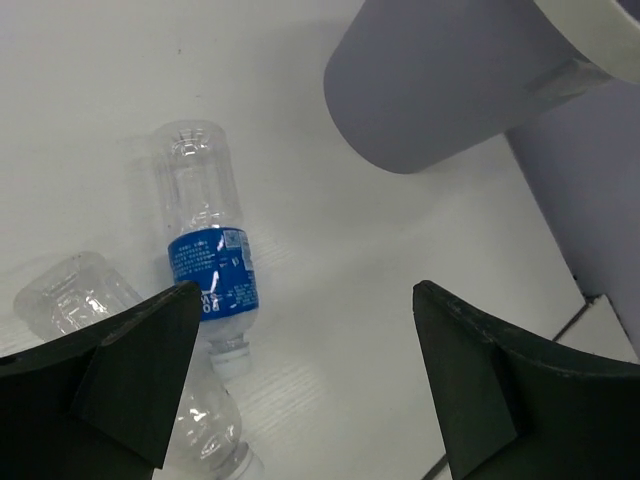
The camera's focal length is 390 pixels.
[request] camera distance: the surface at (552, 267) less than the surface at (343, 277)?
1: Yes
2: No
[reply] 2
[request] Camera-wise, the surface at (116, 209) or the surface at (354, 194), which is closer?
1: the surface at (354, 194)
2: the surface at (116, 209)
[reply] 2
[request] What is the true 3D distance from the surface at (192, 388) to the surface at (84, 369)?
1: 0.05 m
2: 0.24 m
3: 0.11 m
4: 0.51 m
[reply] 2
